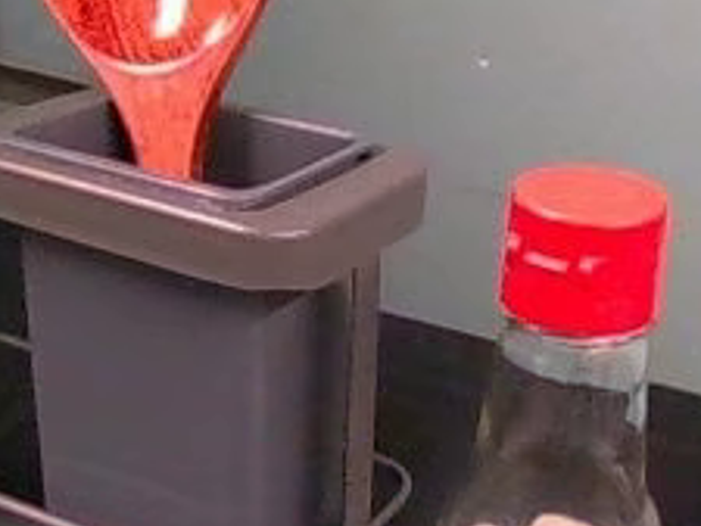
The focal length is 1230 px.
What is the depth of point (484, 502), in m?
0.24
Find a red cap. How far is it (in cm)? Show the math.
Location: (587, 222)
Opposite edges: (505, 244), (660, 258)
Apparent size = sqrt((660 - 505)^2 + (258 - 244)^2) = 156 px
Physical size: about 2.7 cm
Distance = focal length * physical size / apparent size = 1230 * 2.7 / 156 = 21.3 cm
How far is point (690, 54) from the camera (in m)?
0.76
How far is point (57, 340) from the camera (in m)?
0.26
